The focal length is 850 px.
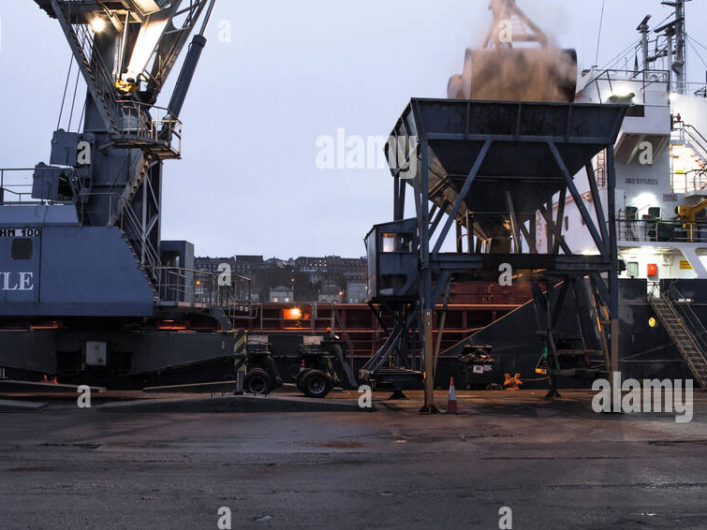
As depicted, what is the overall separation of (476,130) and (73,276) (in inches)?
482

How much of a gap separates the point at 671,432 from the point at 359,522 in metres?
10.9

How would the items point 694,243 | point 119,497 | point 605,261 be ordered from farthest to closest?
point 694,243, point 605,261, point 119,497

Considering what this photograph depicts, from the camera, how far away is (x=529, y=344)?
102 ft

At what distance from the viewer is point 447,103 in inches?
888

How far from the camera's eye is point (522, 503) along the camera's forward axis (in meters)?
9.77

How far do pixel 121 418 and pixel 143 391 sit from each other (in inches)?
237

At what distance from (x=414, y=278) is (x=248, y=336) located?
5.21 metres

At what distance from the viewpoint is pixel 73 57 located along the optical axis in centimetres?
2778

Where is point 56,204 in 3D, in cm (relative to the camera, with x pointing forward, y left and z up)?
(2521, 875, 179)

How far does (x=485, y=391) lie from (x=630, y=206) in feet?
35.1

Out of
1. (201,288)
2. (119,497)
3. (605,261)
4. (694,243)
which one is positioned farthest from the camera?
(694,243)

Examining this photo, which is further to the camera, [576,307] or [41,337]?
[576,307]

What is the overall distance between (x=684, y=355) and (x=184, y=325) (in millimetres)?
17483

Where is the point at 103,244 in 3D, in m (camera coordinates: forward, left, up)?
(24.95, 7.27, 0.60)

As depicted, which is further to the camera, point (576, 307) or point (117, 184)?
point (576, 307)

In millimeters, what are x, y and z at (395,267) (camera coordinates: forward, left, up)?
(26274, -1297, -57)

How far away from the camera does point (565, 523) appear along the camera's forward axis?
8.64 meters

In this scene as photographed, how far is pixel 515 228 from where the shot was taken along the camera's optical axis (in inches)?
995

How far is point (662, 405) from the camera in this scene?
24421mm

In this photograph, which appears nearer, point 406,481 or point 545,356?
point 406,481

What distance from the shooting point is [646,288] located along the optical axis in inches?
1234

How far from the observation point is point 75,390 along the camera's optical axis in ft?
87.9
